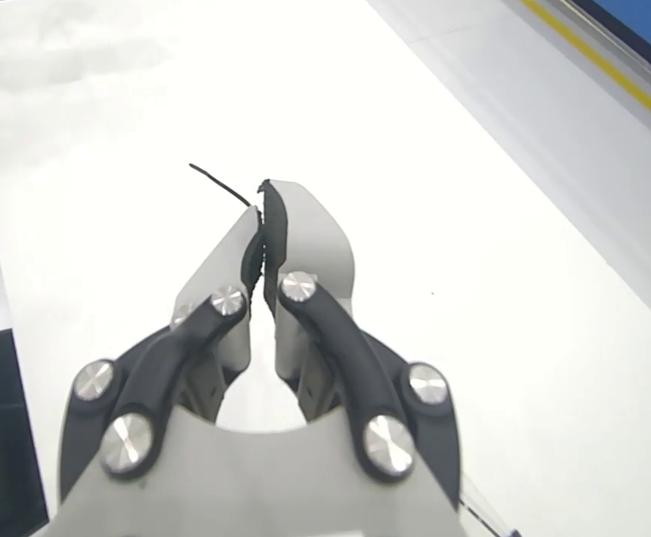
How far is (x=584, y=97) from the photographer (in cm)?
163.9

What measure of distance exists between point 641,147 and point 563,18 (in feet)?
2.682

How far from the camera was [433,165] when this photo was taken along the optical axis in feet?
1.422

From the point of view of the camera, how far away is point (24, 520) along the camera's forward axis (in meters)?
0.537

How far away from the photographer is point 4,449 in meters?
0.547

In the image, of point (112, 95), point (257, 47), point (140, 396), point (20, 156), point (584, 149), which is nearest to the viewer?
point (140, 396)

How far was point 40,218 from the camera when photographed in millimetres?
272

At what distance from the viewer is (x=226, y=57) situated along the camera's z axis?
1.294 feet

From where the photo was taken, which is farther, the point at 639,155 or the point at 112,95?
the point at 639,155

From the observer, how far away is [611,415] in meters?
0.386

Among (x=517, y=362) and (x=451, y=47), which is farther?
(x=451, y=47)

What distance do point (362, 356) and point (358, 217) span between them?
31.2cm

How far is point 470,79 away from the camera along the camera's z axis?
151.3 cm

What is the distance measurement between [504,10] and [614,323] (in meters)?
2.020

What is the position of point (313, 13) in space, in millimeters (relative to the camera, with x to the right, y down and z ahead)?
(-14, -396, 471)

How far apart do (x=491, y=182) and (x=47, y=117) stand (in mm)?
525

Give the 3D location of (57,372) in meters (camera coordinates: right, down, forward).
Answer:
(-0.209, 0.082, 0.249)

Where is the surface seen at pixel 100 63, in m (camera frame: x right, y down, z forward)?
(-0.269, -0.246, 0.335)

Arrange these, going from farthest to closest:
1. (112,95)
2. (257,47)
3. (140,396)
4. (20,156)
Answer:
(257,47) → (112,95) → (20,156) → (140,396)

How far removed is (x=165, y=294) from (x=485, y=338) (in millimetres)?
307

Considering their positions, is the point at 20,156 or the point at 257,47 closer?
the point at 20,156

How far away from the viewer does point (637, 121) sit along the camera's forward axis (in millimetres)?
1668

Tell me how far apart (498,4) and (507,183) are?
1.938 m
